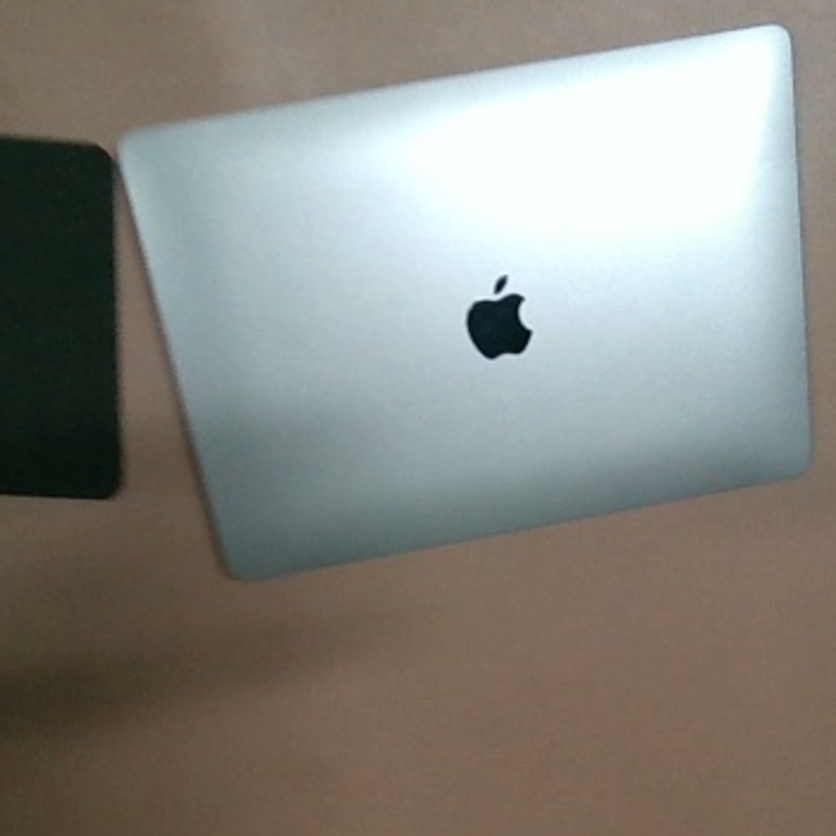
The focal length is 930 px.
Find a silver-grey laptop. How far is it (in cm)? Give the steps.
Location: (474, 304)
Edges: (173, 358), (799, 253)
Apparent size = √((799 - 173)² + (358 - 253)²) = 635 px
True size ≈ 30.1 cm
Depth = focal length · true size / apparent size = 930 · 30.1 / 635 = 44.1 cm
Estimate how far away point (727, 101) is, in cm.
41.9
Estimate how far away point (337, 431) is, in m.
0.446
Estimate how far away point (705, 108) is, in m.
0.420
